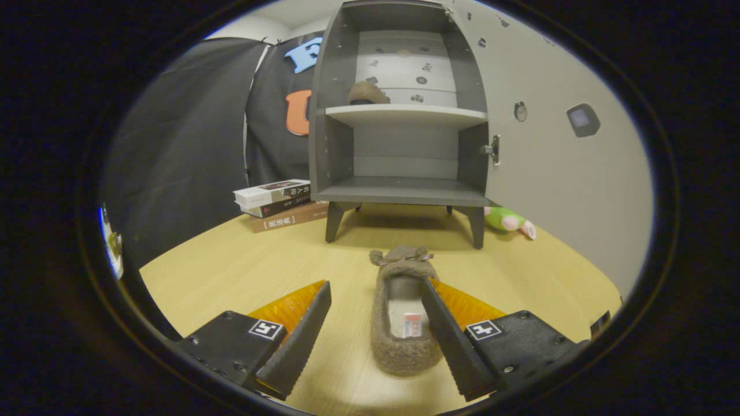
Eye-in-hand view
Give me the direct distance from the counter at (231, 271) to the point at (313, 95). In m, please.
0.440
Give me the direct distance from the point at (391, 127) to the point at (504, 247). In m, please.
0.494
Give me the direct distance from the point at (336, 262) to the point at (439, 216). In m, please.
0.377
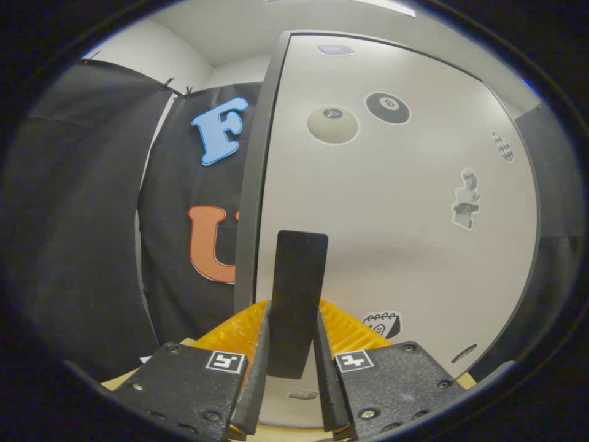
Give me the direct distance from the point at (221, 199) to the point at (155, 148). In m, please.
0.521
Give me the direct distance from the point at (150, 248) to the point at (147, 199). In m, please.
0.263
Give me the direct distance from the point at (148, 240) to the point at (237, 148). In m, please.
0.623
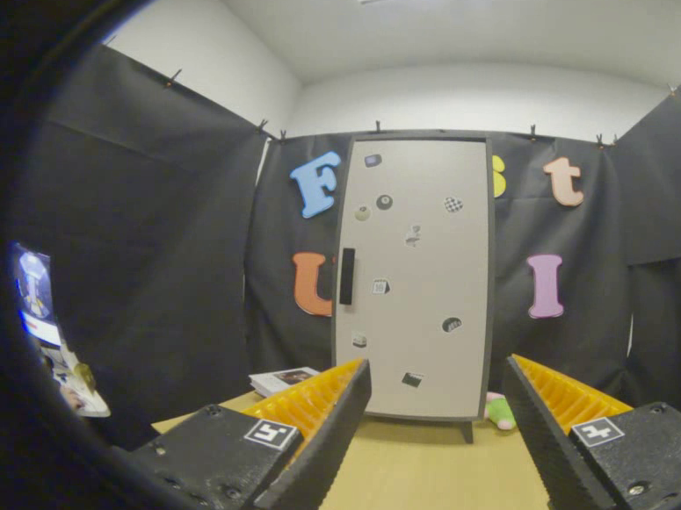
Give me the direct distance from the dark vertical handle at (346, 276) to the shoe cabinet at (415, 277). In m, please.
0.165
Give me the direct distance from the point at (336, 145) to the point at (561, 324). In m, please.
1.514
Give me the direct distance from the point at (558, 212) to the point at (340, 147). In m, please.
1.167
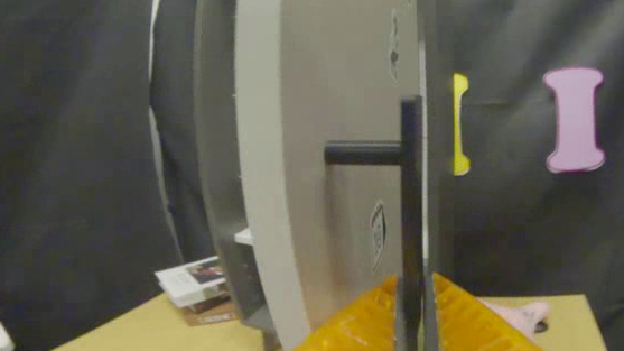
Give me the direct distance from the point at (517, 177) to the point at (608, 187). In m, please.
0.245
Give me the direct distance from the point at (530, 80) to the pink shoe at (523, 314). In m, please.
0.609
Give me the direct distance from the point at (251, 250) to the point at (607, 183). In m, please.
0.829
